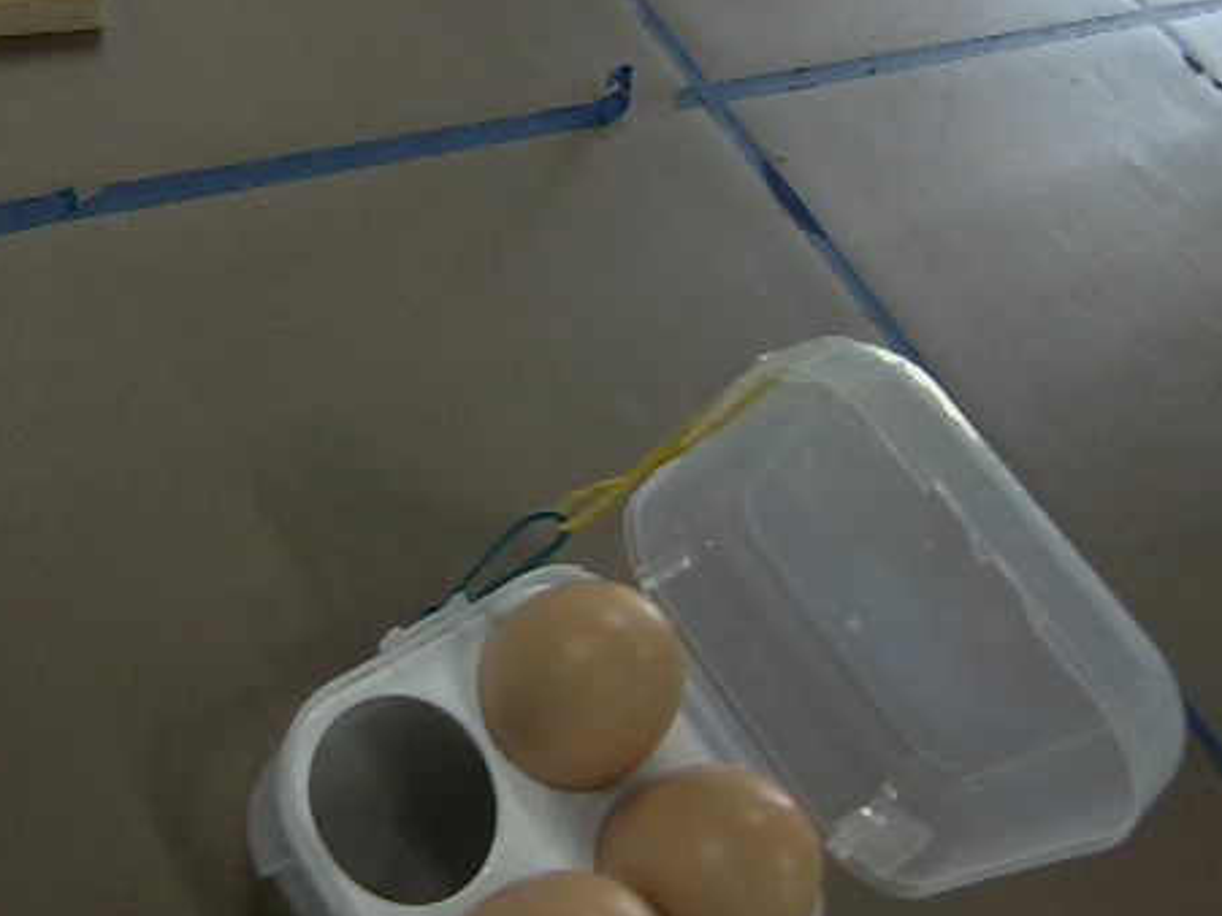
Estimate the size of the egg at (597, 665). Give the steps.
Physical size ≈ 4.5 cm
Endpoints: (507, 756), (656, 607)
Size in the image = √((656 − 507)² + (756 − 607)²) = 211 px
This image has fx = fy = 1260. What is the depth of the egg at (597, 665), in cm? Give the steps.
Distance from the camera = focal length × physical size ÷ size in the image = 1260 × 4.5 ÷ 211 = 26.9 cm
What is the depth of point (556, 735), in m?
0.266
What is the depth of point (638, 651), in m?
0.271
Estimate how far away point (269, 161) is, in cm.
39.2
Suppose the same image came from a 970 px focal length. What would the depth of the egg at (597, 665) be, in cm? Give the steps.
Distance from the camera = focal length × physical size ÷ size in the image = 970 × 4.5 ÷ 211 = 20.7 cm
